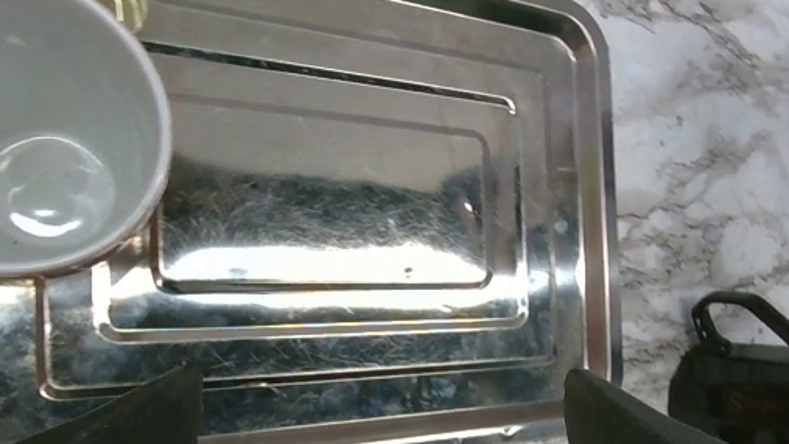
If this image is rotated 90 degrees counterclockwise, would the pale mug end up below or above the gripper?
below
If the pale mug were pushed sideways toward the image's nearest edge, would it go left or right?
left
